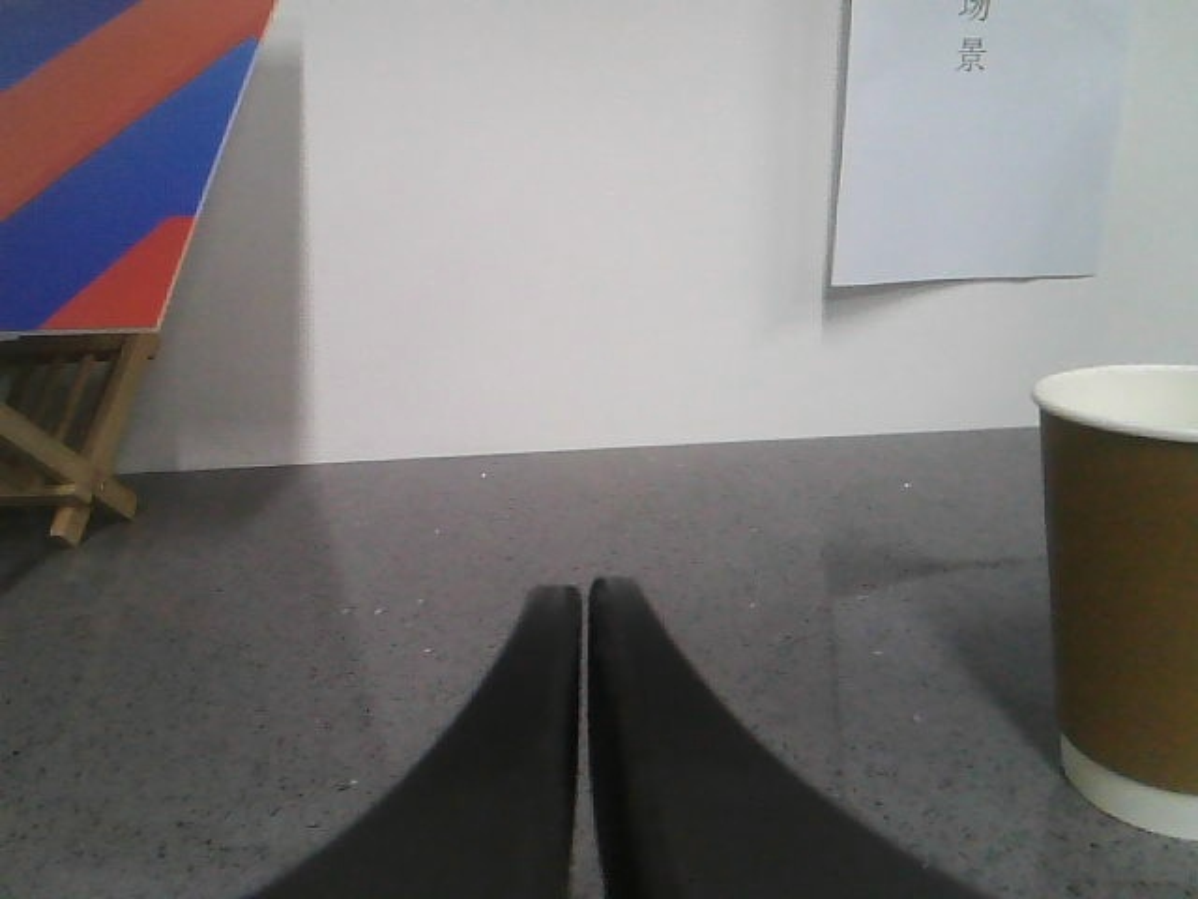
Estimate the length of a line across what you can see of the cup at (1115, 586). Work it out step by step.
Actual size ≈ 14.2 cm
Opposite edges: (1115, 366), (1115, 815)
Apparent size = 815 - 366 = 449 px
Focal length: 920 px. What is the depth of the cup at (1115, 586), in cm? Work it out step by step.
Depth = focal length · actual size / apparent size = 920 · 14.2 / 449 = 29.1 cm
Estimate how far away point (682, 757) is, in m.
0.077
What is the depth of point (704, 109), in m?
0.630
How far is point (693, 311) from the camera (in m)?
0.661
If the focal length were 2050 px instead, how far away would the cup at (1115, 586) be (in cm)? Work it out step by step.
Depth = focal length · actual size / apparent size = 2050 · 14.2 / 449 = 64.8 cm
